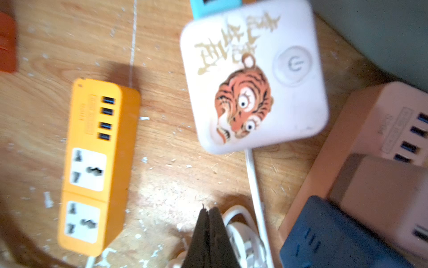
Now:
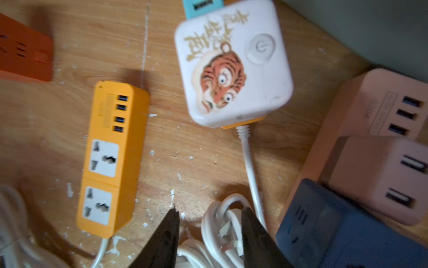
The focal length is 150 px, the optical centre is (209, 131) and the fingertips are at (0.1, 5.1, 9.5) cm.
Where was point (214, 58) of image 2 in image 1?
[234, 73]
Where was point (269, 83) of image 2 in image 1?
[301, 110]
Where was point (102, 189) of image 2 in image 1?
[87, 204]
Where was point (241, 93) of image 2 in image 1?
[267, 120]
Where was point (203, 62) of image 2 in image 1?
[219, 78]
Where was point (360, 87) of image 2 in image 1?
[376, 101]
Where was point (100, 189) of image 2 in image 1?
[85, 204]
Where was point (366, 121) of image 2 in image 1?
[379, 138]
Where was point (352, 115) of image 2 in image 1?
[366, 130]
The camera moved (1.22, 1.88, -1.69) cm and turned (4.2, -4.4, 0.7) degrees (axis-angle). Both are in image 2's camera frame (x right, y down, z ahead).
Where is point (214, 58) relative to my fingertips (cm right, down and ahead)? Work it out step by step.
Match in image 1: (234, 73)
Lens distortion: small
Corrected for the turn = (234, 73) rotated by (-4.2, 4.4, -0.7) degrees = (245, 84)
Shift in x = 245 − 214 = 31 px
Pixels from centre = 245 − 209 = 36 px
Depth = (focal length × move right − pixels from centre × move ahead) ÷ shift = (150 × 1.22 − 36 × (-1.69)) ÷ 31 = (183 − (-60.84)) ÷ 31 = 243.84 ÷ 31 = 7.9 cm
Right of the camera ≈ 0.3 cm
Down from the camera ≈ -3.6 cm
From the fingertips = (right, down, depth) − fingertips = (0.3, -3.6, 7.9) − (0.1, 5.1, 9.5) = (0.2, -8.7, -1.6) cm
If I closed now, would that point be between the fingertips? no
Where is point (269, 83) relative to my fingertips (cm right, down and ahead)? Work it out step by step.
Match in image 1: (301, 110)
Lens distortion: small
Corrected for the turn = (301, 110) rotated by (-4.2, 4.4, -0.7) degrees = (317, 119)
Shift in x = 317 − 269 = 48 px
Pixels from centre = 317 − 209 = 108 px
Depth = (focal length × move right − pixels from centre × move ahead) ÷ shift = (150 × 1.22 − 108 × (-1.69)) ÷ 48 = (183 − (-182.52)) ÷ 48 = 365.52 ÷ 48 = 7.6 cm
Right of the camera ≈ 3.0 cm
Down from the camera ≈ -2.2 cm
From the fingertips = (right, down, depth) − fingertips = (3.0, -2.2, 7.6) − (0.1, 5.1, 9.5) = (2.9, -7.3, -1.9) cm
If I closed now, would that point be between the fingertips? no
